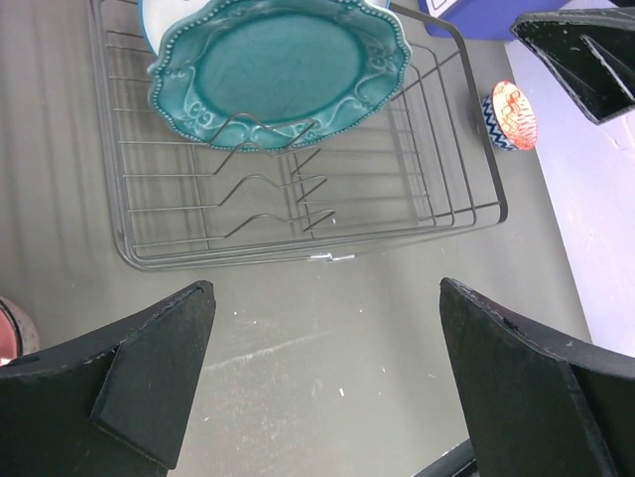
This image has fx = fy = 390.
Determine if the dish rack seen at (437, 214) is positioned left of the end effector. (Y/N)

N

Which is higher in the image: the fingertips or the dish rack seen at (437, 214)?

The dish rack seen at (437, 214) is higher in the image.

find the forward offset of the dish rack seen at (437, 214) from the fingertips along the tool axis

I'd say 30.1 centimetres.

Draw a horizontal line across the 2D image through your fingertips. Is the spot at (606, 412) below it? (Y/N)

Y.

